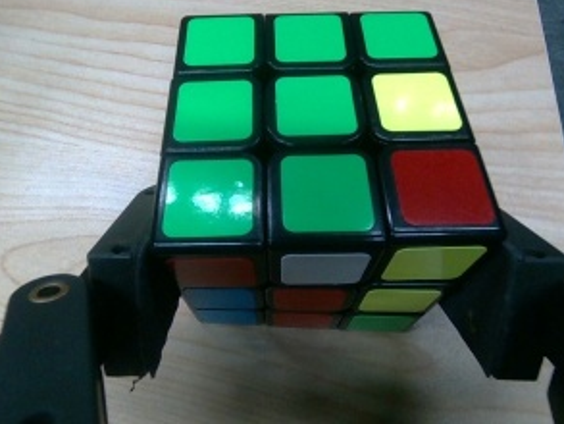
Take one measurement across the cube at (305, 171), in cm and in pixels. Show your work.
True size ≈ 5.2 cm
Edges: (160, 171), (484, 171)
Size in pixels = 484 - 160 = 324 px
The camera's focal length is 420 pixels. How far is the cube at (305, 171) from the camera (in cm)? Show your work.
Depth = focal length · true size / size in pixels = 420 · 5.2 / 324 = 6.7 cm
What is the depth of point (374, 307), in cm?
8.4
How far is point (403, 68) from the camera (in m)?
0.075
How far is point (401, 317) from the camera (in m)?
0.091
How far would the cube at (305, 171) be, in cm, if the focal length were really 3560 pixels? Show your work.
Depth = focal length · true size / size in pixels = 3560 · 5.2 / 324 = 57.1 cm
